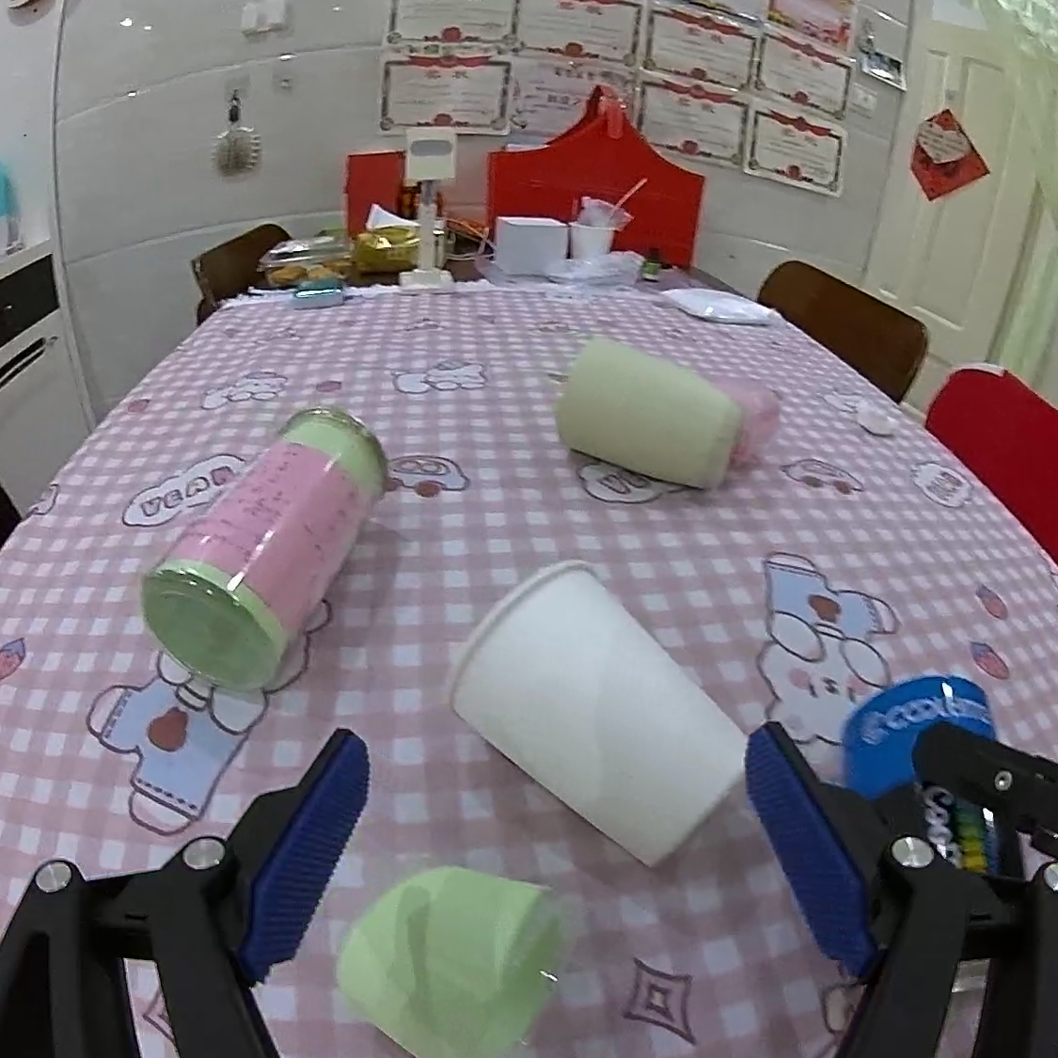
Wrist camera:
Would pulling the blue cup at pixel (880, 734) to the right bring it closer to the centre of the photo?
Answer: No.
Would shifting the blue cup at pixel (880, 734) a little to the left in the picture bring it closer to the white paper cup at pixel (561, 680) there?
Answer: Yes.
